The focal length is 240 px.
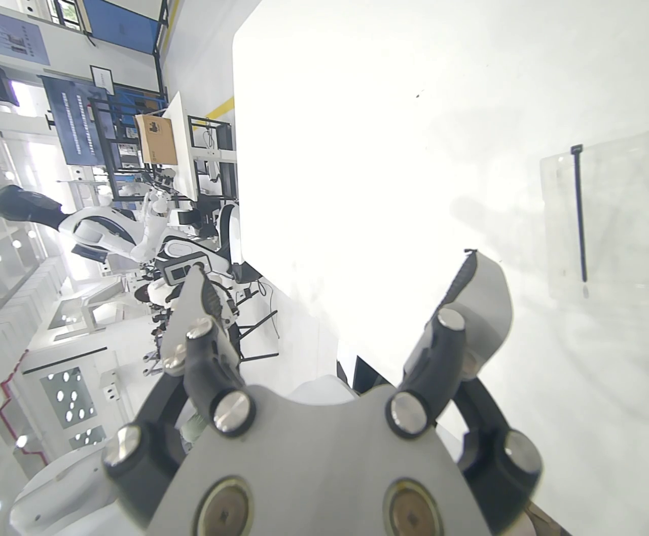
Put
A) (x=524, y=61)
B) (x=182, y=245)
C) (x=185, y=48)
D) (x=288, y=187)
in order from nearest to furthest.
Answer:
1. (x=524, y=61)
2. (x=288, y=187)
3. (x=182, y=245)
4. (x=185, y=48)

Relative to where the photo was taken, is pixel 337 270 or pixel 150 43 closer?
pixel 337 270

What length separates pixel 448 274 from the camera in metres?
0.24

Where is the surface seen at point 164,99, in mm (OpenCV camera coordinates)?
(-2846, -2695, 3890)

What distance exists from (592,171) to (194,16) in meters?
3.55

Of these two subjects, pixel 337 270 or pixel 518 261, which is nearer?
pixel 518 261

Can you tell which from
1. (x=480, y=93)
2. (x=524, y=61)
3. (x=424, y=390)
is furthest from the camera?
(x=480, y=93)

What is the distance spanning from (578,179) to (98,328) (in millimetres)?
6337

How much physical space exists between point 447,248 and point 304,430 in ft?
0.77

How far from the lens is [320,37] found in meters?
0.33

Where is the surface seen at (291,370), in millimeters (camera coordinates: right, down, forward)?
(-367, 1148, 2277)

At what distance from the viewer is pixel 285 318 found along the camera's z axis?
7.048 ft

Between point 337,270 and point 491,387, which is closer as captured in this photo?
point 491,387

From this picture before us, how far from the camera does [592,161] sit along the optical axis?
0.16 meters

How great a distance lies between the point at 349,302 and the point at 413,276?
12.9cm

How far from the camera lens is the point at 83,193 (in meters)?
3.94

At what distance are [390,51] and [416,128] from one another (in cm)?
9.3

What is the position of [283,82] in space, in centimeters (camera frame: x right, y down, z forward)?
(-8.3, -31.7, 41.7)

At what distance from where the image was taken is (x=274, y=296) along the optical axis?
7.319ft

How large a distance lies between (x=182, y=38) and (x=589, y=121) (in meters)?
4.04

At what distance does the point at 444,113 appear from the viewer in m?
0.22

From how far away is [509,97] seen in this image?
184 millimetres

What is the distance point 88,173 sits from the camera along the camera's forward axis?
12.814ft
